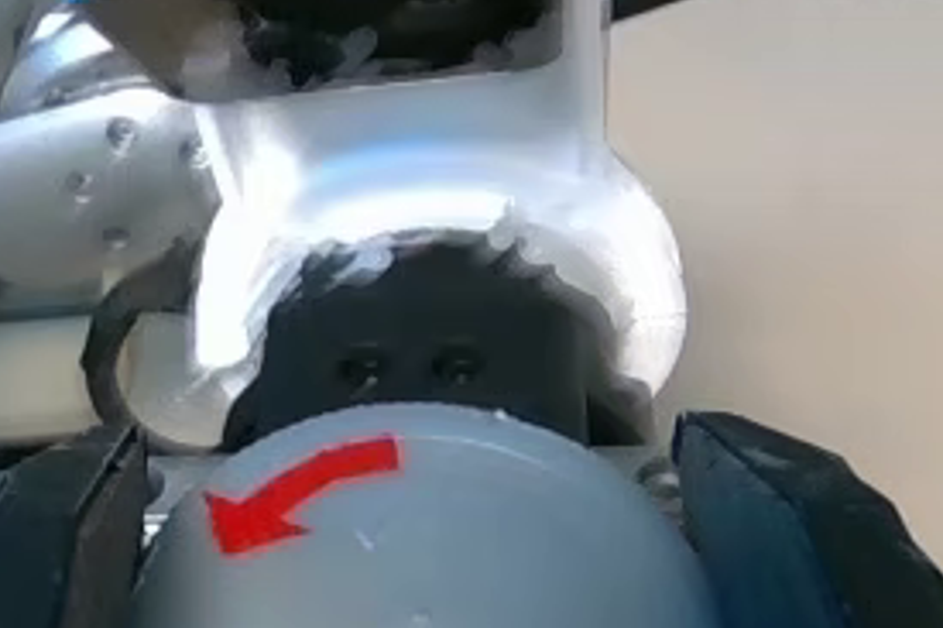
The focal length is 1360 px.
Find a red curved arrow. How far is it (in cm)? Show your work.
Location: (248, 523)
Opposite edges: (212, 531), (398, 459)
Size in pixels = sqrt((398 - 212)^2 + (531 - 459)^2) = 199 px
Real size ≈ 1.7 cm
Distance from the camera = focal length * real size / size in pixels = 1360 * 1.7 / 199 = 11.6 cm
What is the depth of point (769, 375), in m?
0.409
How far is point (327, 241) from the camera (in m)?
0.187
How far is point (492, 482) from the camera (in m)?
0.117
